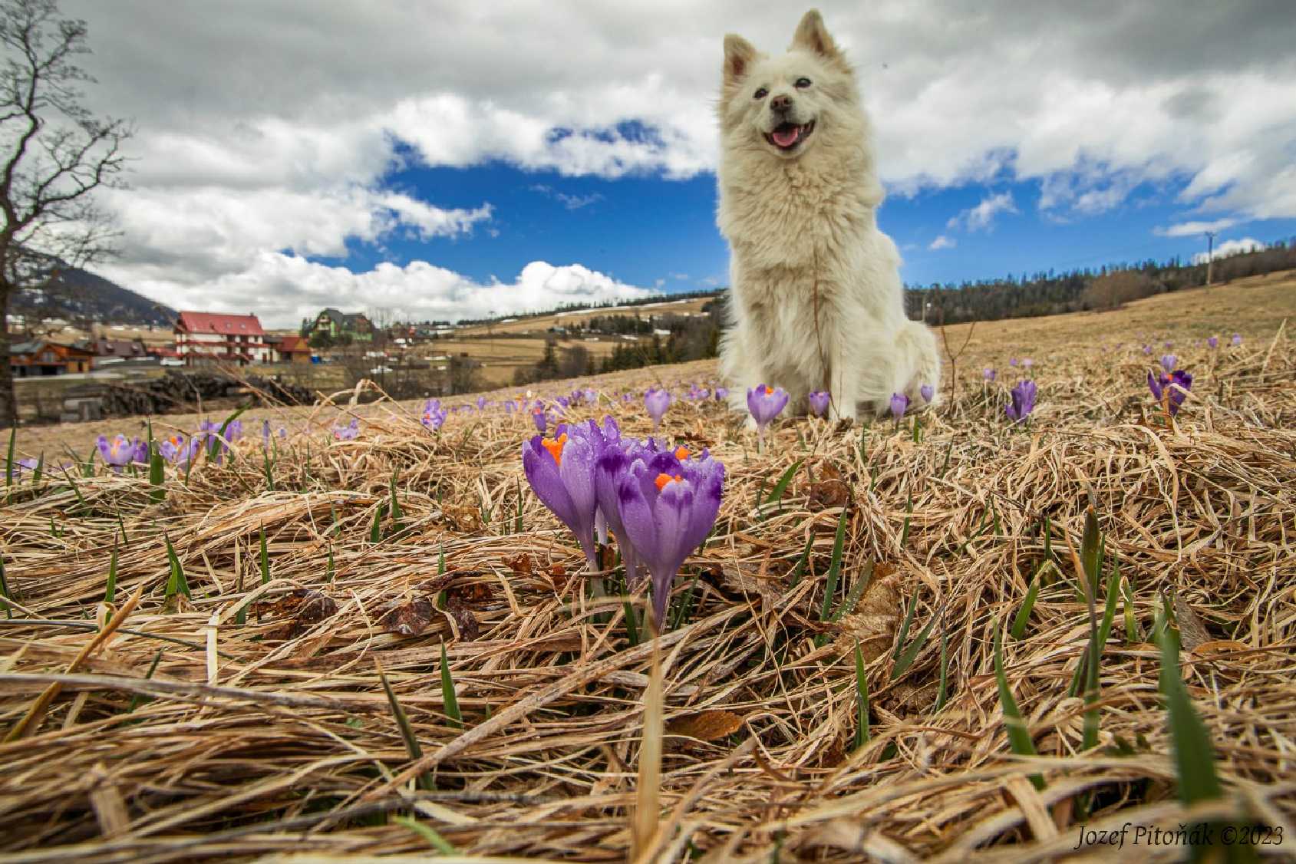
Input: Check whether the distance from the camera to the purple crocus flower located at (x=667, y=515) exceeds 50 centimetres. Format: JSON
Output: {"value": false}
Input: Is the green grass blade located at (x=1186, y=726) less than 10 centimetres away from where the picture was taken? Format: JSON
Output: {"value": false}
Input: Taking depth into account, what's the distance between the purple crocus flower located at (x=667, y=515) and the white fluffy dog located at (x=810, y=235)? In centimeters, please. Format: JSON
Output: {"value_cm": 80.4}
